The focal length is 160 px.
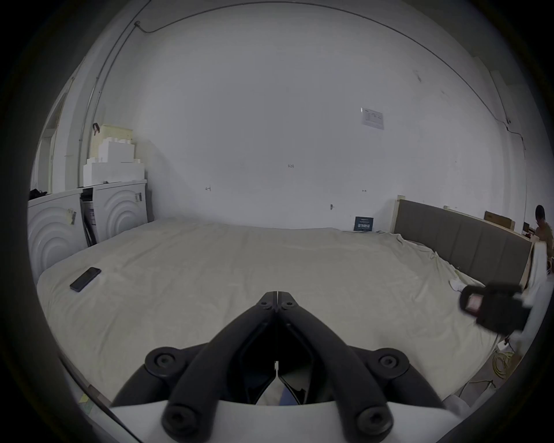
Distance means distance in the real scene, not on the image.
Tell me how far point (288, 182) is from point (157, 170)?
1.201 meters

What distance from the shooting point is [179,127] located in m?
1.101

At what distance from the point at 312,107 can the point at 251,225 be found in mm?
1063

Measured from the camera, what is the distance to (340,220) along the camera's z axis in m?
1.268

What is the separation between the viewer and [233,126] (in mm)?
1110

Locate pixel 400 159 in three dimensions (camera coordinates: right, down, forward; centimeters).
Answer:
(109.9, -55.9, 112.1)

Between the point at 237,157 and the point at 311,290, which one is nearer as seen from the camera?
the point at 311,290

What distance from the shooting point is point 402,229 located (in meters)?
1.043

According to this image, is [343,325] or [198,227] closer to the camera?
[343,325]

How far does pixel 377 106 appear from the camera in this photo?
101.2 centimetres

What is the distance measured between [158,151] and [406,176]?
228.1 centimetres

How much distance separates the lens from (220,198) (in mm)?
1250

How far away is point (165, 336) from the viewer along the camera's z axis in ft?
0.846

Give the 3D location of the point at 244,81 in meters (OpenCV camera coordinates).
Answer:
(-0.270, -1.162, 1.002)

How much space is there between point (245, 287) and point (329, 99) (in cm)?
141.6

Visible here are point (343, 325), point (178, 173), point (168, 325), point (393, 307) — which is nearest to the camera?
point (168, 325)

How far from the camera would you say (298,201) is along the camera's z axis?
124.1 centimetres

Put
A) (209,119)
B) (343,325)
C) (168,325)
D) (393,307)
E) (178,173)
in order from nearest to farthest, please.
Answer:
(168,325) → (343,325) → (393,307) → (209,119) → (178,173)

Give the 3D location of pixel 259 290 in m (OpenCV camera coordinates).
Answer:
(-0.056, 0.214, 0.483)

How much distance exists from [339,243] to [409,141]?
1.238m

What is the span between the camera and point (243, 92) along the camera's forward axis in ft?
3.384

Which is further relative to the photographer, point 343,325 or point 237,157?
point 237,157

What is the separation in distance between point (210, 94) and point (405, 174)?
1852mm
